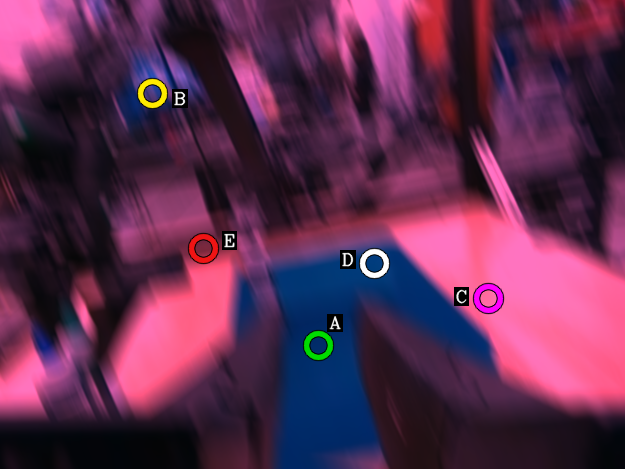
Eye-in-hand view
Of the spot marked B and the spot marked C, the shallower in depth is the spot marked C.
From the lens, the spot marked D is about 19.2 in away.
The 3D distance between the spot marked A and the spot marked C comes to 7.3 in.
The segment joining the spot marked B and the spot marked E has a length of 30.3 in.
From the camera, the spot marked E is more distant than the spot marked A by 12.4 in.
